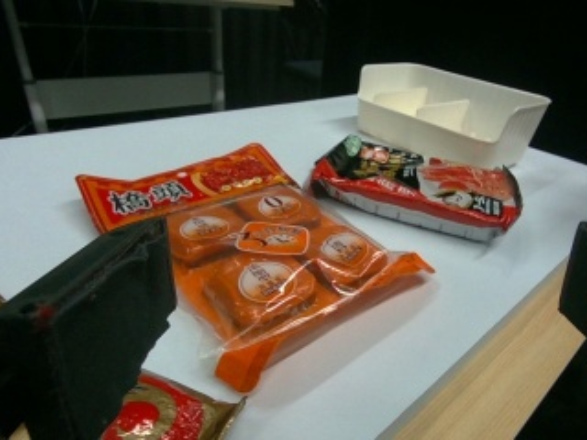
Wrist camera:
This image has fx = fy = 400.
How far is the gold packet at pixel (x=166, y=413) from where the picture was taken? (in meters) roughly 0.185 m
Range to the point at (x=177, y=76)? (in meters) roughly 1.845 m
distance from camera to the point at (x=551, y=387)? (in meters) roughly 0.240 m
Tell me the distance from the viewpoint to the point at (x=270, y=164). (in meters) roughly 0.428 m
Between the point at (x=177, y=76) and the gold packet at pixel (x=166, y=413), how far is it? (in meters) roughly 1.874 m
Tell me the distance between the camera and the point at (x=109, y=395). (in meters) roughly 0.069 m
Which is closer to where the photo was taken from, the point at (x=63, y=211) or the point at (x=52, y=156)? the point at (x=63, y=211)
